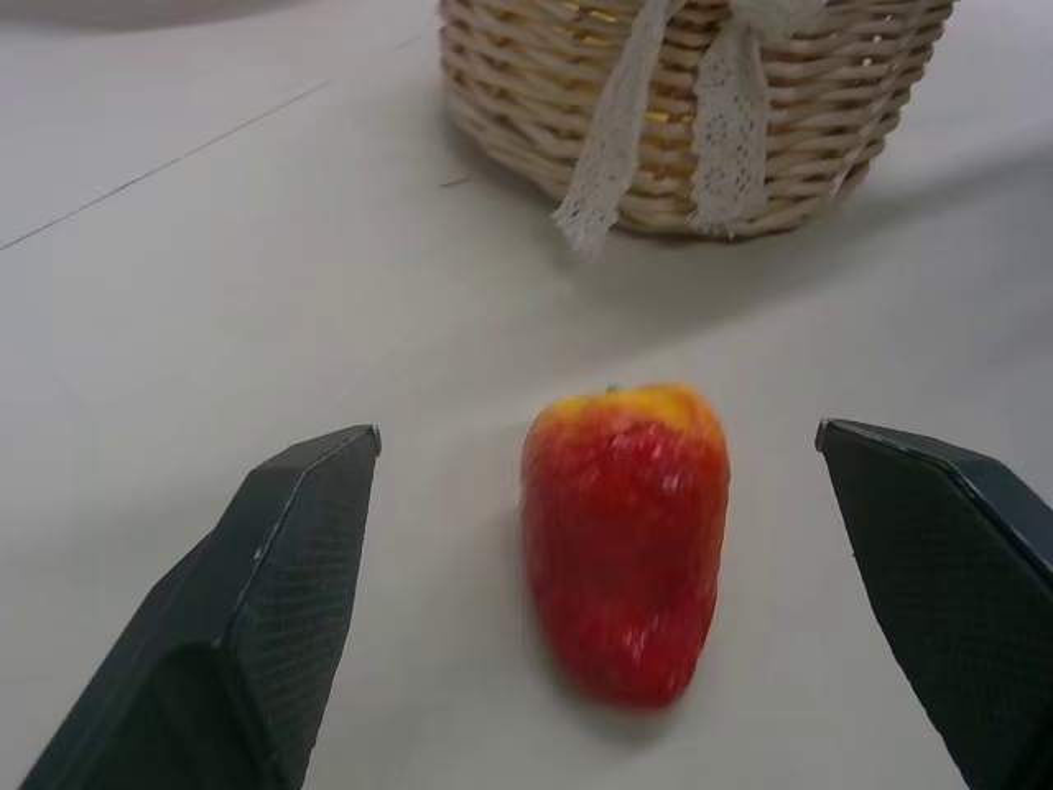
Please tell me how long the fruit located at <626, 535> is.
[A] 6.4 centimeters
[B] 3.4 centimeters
[A]

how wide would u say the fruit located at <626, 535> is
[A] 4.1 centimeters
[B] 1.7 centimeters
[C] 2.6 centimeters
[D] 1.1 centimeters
[A]

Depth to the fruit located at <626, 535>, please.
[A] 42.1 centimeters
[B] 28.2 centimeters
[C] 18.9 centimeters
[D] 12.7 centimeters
[D]

